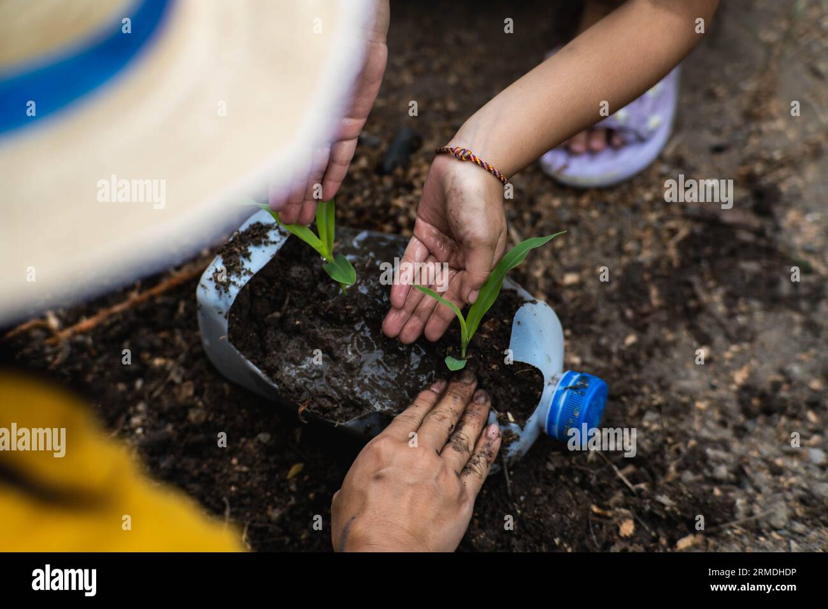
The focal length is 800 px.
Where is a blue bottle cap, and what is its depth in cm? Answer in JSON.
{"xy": [576, 404], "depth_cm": 50.7}
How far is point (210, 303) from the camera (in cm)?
54.2
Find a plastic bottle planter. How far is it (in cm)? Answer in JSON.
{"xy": [524, 347], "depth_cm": 53.1}
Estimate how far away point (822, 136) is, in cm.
74.5
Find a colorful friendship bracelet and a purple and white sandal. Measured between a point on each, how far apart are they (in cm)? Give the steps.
Colorful friendship bracelet: pixel (472, 158), depth ≈ 51.5 cm
Purple and white sandal: pixel (636, 137), depth ≈ 73.3 cm
Offset across the image ≈ 17.6 cm
Depth offset = 73.3 - 51.5 = 21.8 cm
Distance = √(offset across the image² + depth offset²) = √(17.6² + 21.8²) = 28.0 cm
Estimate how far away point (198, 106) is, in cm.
59.1
